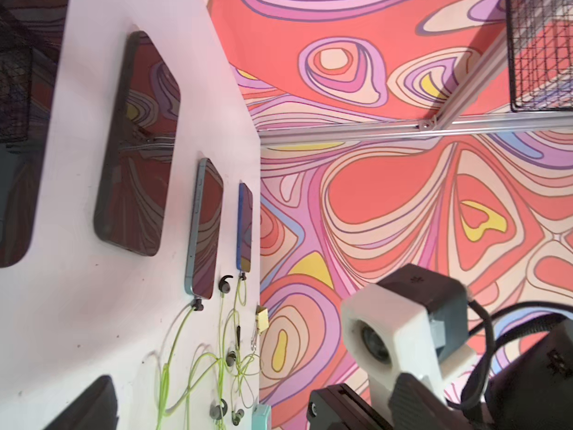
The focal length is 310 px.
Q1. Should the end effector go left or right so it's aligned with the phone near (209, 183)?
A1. left

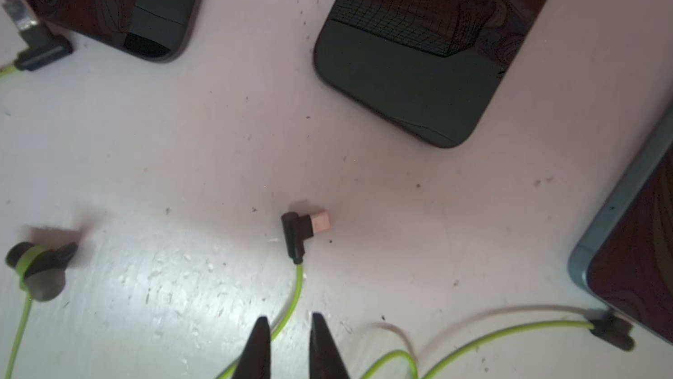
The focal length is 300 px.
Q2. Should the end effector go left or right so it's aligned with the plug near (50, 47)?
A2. left

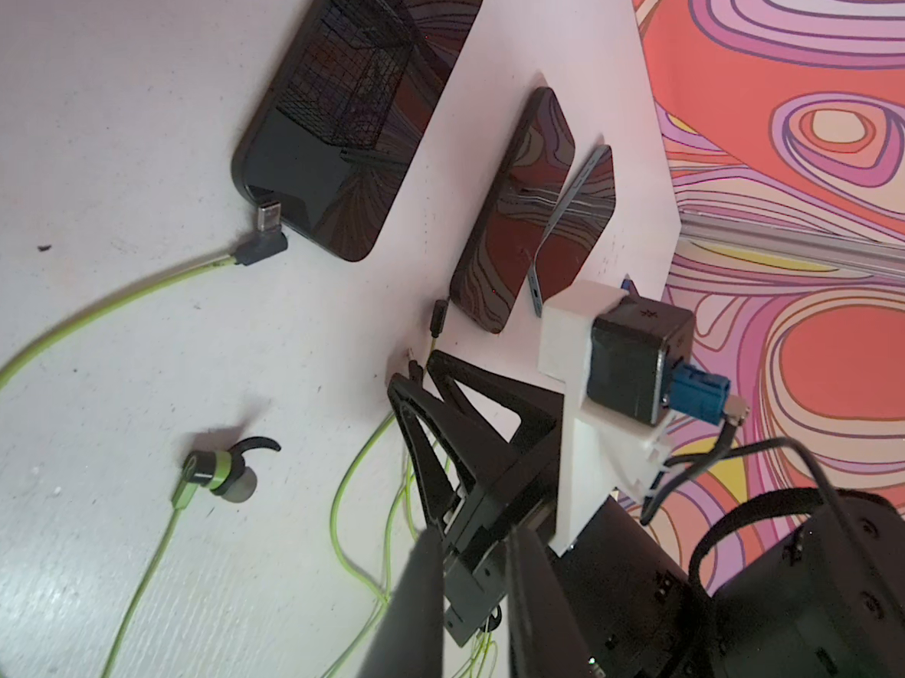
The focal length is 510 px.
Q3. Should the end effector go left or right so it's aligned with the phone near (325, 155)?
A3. left

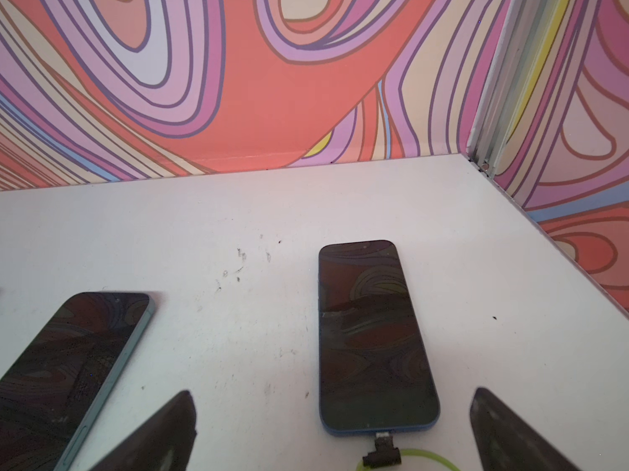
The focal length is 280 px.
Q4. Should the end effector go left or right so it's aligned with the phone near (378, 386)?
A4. right

